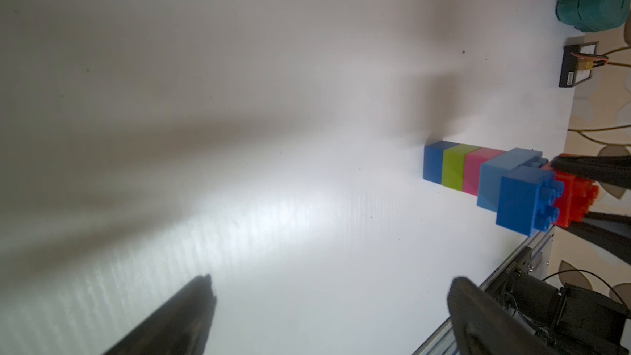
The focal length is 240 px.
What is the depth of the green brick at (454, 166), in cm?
19.8
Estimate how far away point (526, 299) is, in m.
0.394
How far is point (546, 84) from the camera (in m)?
0.396
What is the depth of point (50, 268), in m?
0.096
